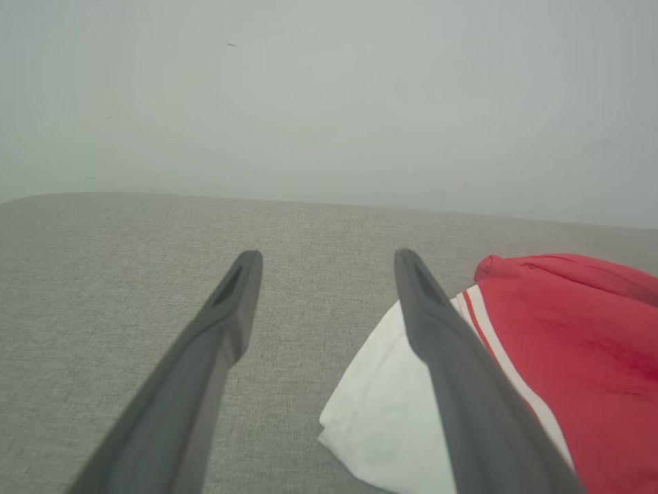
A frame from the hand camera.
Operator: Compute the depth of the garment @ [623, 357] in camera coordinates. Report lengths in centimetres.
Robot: 21.7
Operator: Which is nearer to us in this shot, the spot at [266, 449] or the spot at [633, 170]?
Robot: spot at [266, 449]
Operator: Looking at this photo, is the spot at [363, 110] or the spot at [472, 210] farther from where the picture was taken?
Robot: spot at [472, 210]
